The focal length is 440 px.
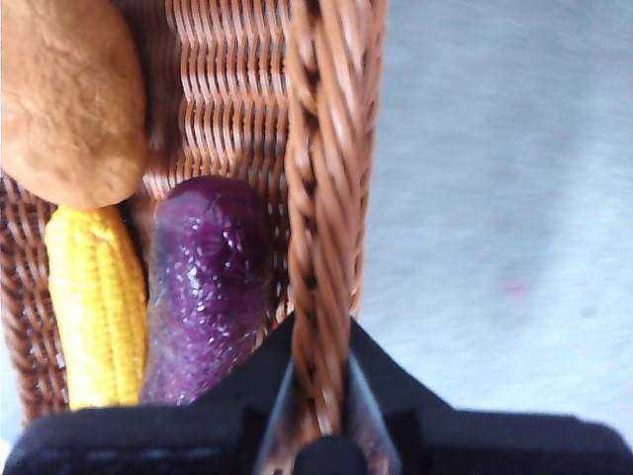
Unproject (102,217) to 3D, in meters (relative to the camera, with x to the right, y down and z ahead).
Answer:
(-0.097, -0.008, 0.196)

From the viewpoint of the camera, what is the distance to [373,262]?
10.56 inches

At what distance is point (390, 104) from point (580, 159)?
0.101 metres

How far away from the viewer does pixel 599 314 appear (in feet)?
0.760

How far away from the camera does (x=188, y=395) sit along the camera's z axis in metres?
0.153

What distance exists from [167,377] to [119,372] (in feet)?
0.195

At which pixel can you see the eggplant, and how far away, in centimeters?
(207, 287), 13.9 centimeters

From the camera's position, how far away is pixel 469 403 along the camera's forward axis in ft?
0.866

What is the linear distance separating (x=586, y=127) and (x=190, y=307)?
202 millimetres

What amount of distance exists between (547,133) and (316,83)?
0.177 m

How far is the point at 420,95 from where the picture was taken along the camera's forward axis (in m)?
0.243

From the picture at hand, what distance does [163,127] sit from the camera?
0.655 ft

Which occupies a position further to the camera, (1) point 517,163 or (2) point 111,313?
(1) point 517,163

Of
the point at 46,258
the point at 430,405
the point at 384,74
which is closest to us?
the point at 430,405

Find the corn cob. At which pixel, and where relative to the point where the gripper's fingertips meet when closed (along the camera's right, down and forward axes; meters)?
(94, 307), offset (-0.100, 0.005, 0.061)

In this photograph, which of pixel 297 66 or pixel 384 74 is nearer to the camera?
pixel 297 66

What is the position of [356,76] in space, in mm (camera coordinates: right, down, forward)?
(6, -31, 87)

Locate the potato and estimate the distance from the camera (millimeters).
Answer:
[63, 99], 164 millimeters

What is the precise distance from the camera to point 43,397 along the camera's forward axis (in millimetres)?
230

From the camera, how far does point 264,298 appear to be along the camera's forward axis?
15.6 cm
